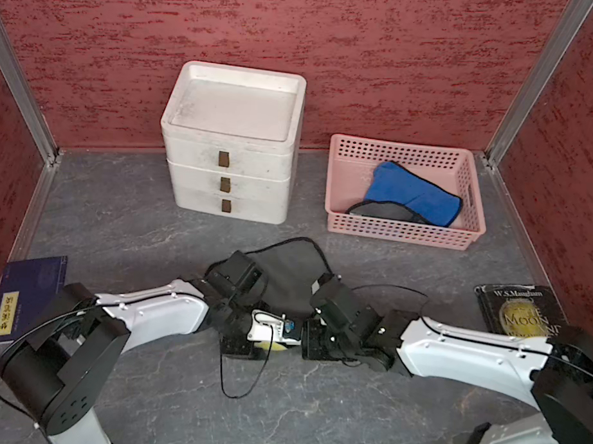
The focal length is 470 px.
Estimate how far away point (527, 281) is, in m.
0.997
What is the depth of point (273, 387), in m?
0.853
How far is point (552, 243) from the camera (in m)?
1.047
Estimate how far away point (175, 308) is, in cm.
59.6
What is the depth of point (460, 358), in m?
0.542
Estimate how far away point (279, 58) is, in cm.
104.7
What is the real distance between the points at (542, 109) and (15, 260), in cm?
127.4
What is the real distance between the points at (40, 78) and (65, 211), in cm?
31.8
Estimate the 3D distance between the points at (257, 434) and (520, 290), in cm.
60.8
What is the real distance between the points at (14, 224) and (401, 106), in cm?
98.4
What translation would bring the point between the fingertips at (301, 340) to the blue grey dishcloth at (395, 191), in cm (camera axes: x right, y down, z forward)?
25.6, -28.4, 26.1
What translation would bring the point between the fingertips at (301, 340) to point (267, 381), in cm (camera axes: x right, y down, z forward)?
-6.5, 6.9, -1.8
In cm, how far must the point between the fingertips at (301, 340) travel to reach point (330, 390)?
10.0
